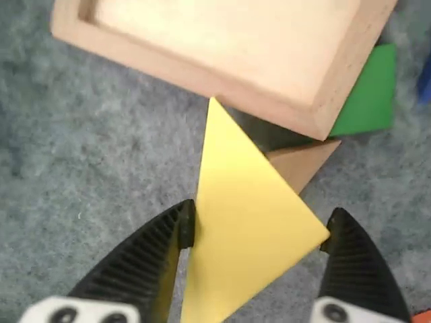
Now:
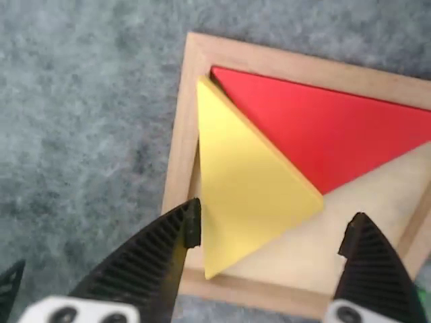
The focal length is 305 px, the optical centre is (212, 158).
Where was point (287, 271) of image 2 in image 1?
[205, 42]
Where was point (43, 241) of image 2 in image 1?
out of view
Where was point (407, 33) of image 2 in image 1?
out of view
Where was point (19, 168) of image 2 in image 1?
out of view
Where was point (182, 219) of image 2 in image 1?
on the gripper
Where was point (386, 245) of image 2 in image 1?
on the gripper
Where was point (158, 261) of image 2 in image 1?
on the gripper
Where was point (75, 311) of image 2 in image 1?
on the gripper
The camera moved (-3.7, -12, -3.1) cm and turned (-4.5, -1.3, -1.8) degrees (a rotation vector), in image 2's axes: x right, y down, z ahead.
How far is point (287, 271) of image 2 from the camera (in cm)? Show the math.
Match in image 1: (205, 42)
Lens distortion: small
With the camera's turn undone = (205, 42) rotated by (4.5, 1.3, 1.8) degrees = (216, 14)
Disparity in y = 14 - 271 = -257 px
Pixels from centre = 14 - 158 = -144 px
Depth = (focal length * move down - pixels from centre * move ahead) / disparity = (305 * (-12) - (-144) * (-3.1)) / (-257) = (-3660 - 446.4) / (-257) = -4106.4 / (-257) = 16.0 cm
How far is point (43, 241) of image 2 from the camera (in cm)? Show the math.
Match in image 1: out of view, so can't triangulate
Estimated depth: about 16.1 cm
